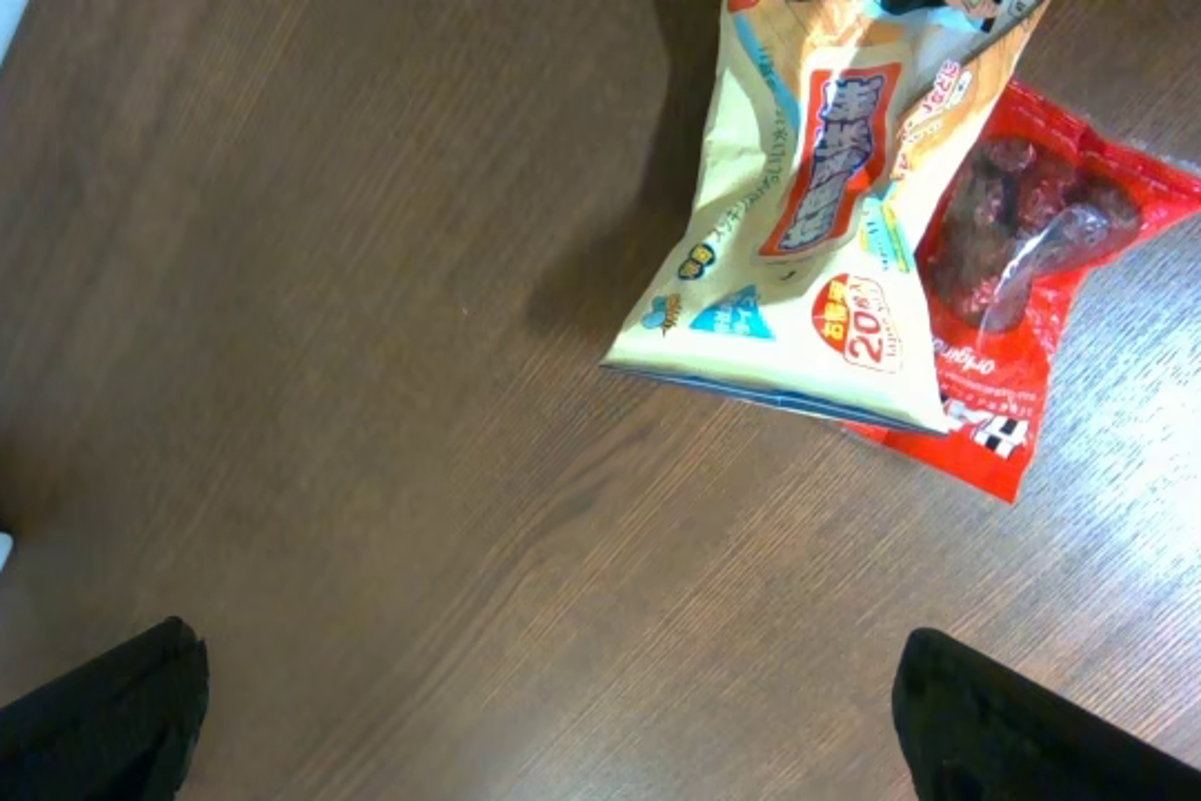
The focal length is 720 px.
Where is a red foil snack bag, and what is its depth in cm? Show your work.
Pixel: (1059, 196)
Edge pixels: (927, 462), (1113, 145)
Size in the image = √((1113 - 927)² + (462 - 145)²) = 368 px
True size ≈ 14.3 cm
Depth = focal length · true size / size in the image = 720 · 14.3 / 368 = 28.0 cm
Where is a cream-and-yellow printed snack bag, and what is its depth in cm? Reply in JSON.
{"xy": [779, 321], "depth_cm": 27.3}
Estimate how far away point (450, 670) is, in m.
0.42
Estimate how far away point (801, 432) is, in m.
0.36
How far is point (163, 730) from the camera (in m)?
0.09
